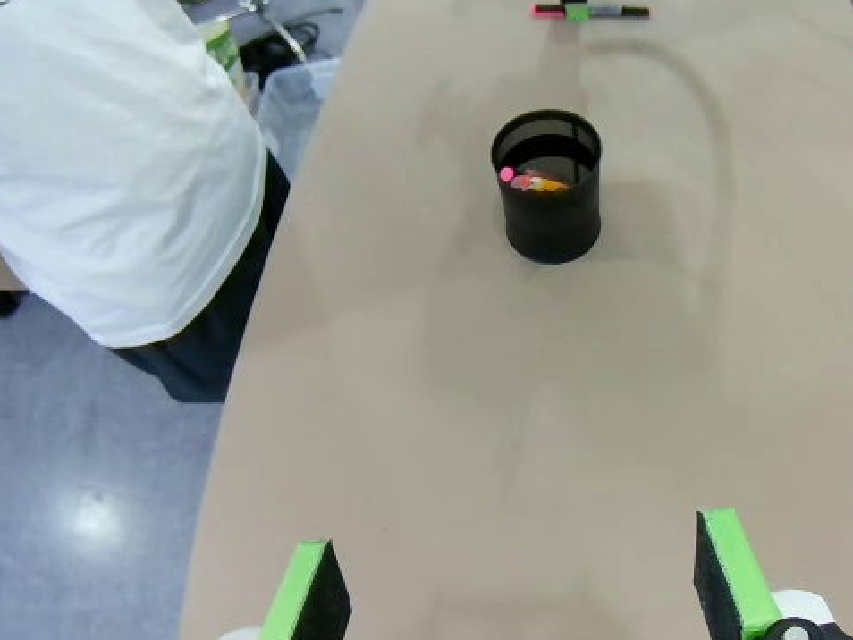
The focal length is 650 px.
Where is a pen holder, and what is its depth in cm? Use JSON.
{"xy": [548, 151], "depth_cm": 50.5}
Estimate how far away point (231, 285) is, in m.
0.727
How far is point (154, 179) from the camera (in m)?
0.555
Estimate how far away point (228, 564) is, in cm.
47.1
